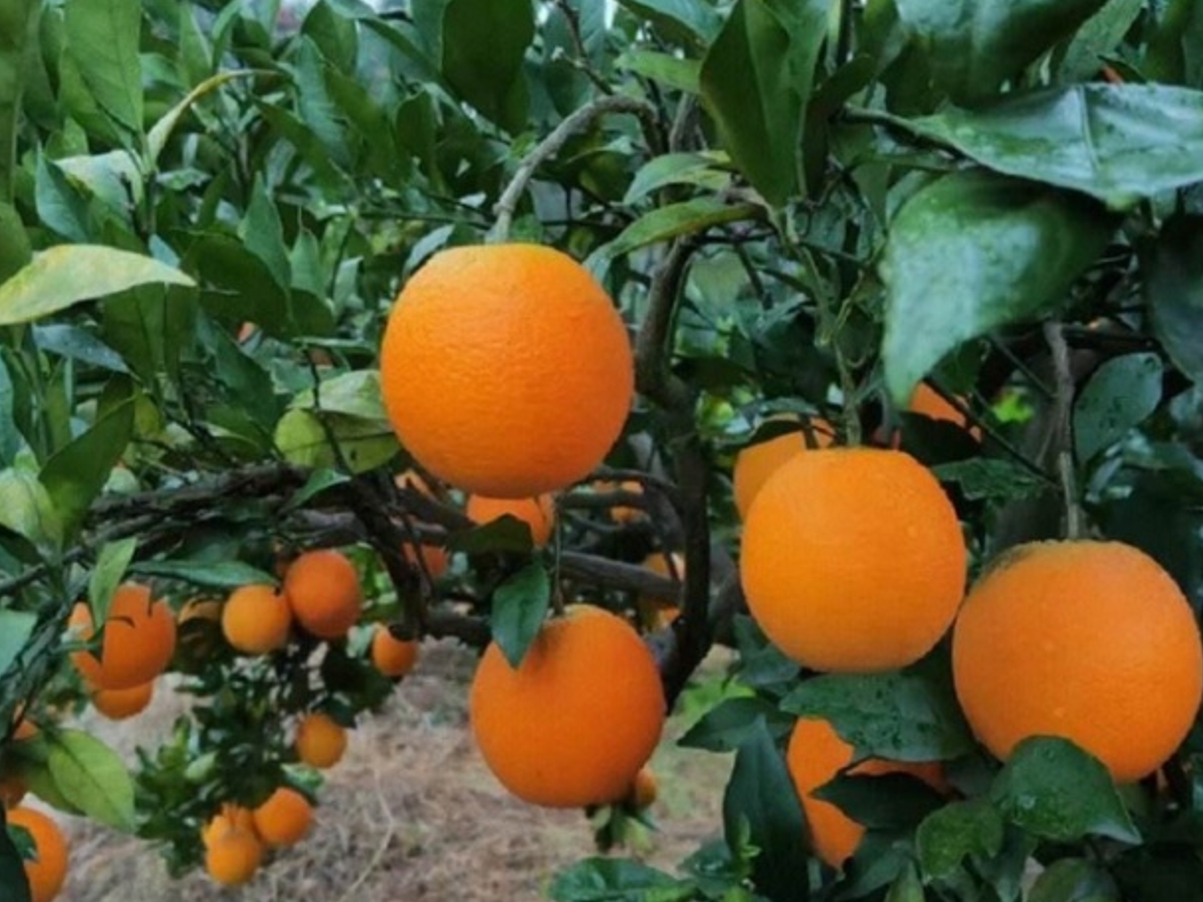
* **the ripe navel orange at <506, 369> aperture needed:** 3.3 inches
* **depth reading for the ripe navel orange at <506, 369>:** 26.5 inches
